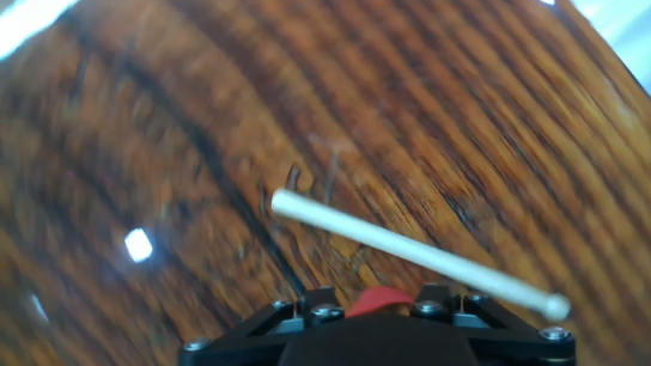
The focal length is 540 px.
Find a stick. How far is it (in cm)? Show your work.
Location: (293, 206)
Endpoints: (272, 197), (568, 312)
Size in the image = √((568 - 272)² + (312 - 197)²) = 318 px
True size ≈ 22.8 cm
Distance from the camera = focal length × true size / size in the image = 540 × 22.8 / 318 = 38.7 cm
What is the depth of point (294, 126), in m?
0.388
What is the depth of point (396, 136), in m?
0.387
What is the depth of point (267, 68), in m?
0.386
